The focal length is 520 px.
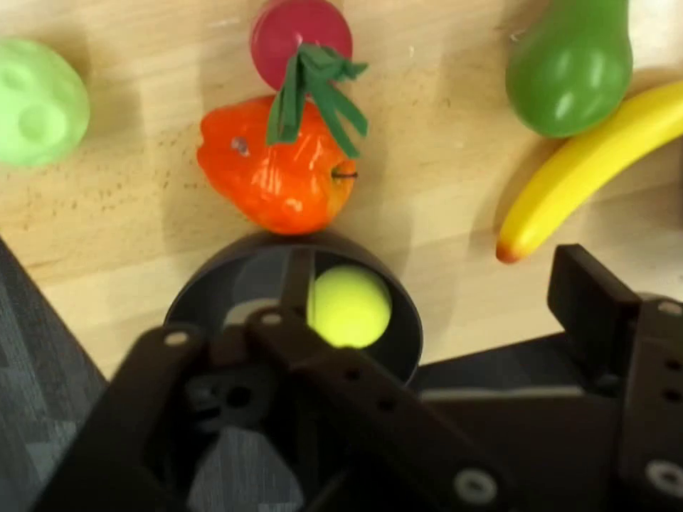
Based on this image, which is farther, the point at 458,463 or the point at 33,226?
the point at 33,226

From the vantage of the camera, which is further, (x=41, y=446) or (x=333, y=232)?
(x=41, y=446)

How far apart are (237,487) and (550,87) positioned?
1.62 metres

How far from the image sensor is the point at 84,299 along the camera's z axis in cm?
39.6

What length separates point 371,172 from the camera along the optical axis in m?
0.34

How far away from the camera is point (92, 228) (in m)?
0.37

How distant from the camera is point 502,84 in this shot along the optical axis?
1.043ft

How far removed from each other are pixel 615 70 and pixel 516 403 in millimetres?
236

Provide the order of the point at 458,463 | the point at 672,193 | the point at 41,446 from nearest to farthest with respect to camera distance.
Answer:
the point at 458,463, the point at 672,193, the point at 41,446

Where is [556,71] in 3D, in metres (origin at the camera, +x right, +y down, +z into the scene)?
(0.110, -0.095, 0.264)

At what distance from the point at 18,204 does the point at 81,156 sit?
6.0 cm

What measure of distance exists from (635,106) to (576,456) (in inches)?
11.79

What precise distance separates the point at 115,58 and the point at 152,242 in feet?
0.40

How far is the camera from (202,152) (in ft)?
0.99

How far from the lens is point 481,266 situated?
388 mm

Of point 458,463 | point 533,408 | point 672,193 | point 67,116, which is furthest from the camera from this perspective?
point 672,193

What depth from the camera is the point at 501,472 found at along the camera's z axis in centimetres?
6.7

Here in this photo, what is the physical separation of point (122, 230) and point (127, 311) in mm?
70

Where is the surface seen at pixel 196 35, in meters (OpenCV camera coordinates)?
(-0.083, -0.126, 0.303)

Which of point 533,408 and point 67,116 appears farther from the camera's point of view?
point 67,116

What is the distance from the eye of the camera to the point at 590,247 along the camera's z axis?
383 millimetres

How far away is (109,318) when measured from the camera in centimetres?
40.5

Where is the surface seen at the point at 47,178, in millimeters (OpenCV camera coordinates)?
(-191, -51, 348)
